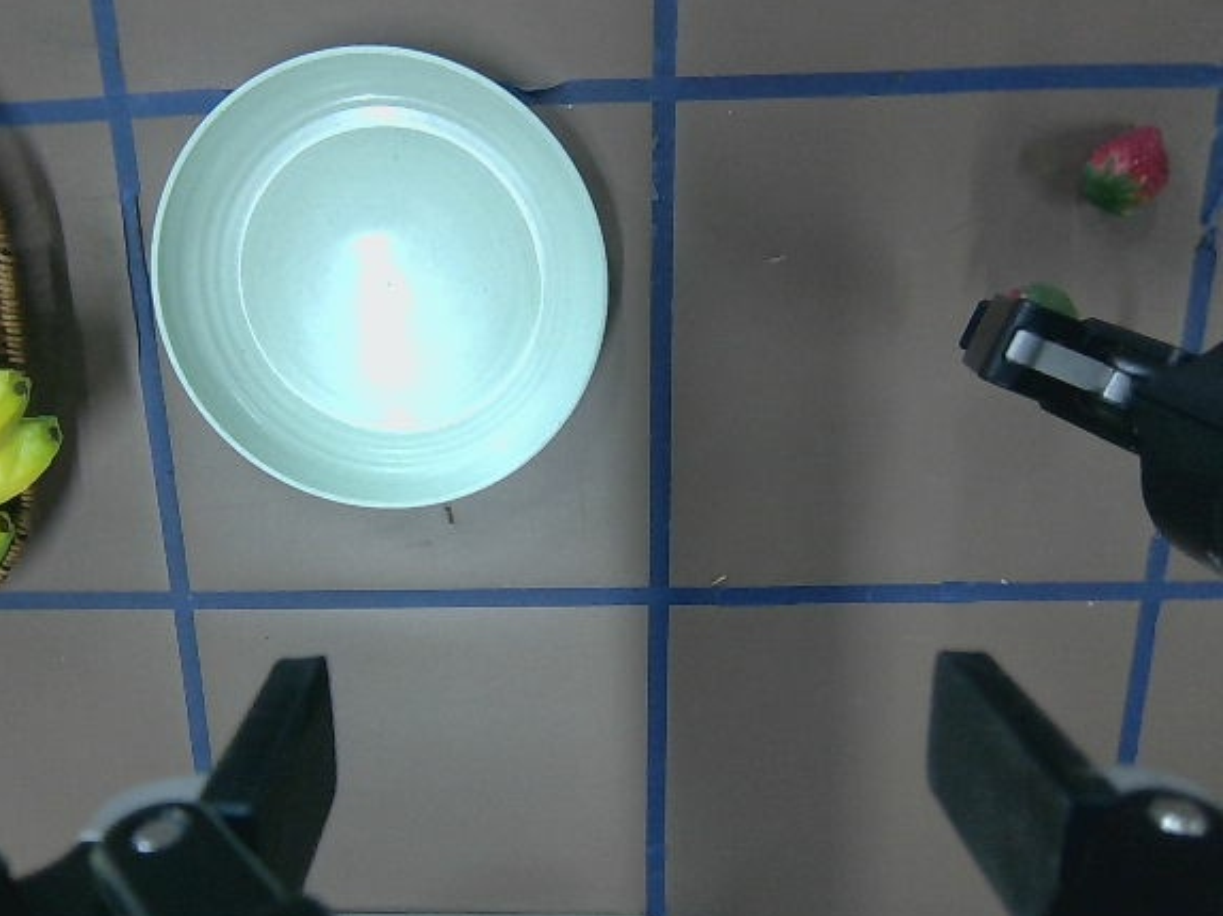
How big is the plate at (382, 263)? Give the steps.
Real size ~ 19.6 cm
Edges: (379, 47), (379, 505)
Apparent size = 505 - 47 = 458 px
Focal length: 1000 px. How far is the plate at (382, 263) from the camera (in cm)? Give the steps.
Distance from the camera = focal length * real size / apparent size = 1000 * 19.6 / 458 = 42.8 cm
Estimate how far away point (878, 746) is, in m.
0.509
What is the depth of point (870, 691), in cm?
50.1
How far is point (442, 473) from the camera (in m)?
0.459
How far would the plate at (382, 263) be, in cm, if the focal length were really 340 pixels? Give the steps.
Distance from the camera = focal length * real size / apparent size = 340 * 19.6 / 458 = 14.6 cm
